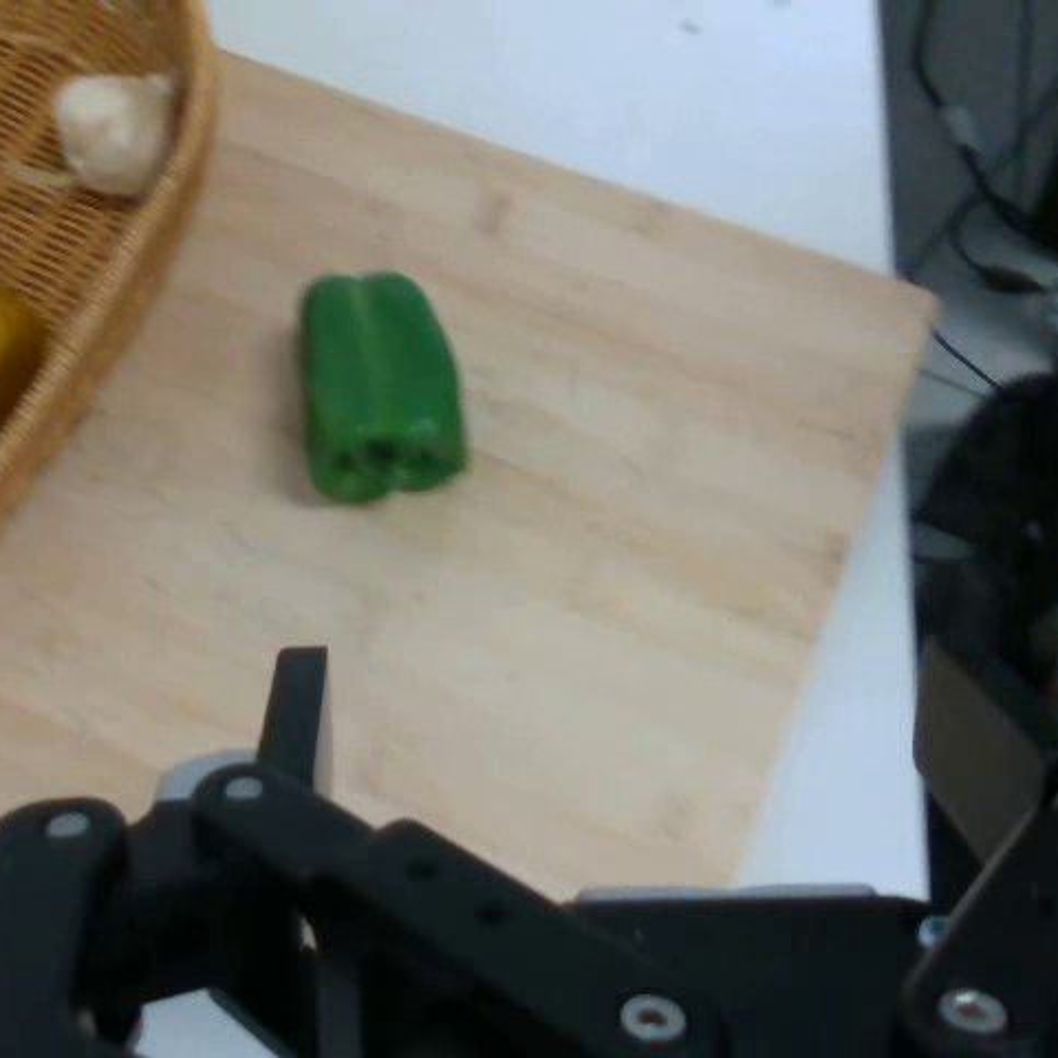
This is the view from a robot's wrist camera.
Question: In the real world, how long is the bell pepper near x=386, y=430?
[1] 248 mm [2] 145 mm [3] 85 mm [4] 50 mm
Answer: 3

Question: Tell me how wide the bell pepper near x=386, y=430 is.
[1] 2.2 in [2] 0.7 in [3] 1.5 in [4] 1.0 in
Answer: 1

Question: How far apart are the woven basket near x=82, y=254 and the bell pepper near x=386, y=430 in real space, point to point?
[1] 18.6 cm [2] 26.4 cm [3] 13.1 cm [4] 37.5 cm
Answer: 1

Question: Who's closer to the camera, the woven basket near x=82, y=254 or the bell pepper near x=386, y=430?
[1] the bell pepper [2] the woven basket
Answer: 1

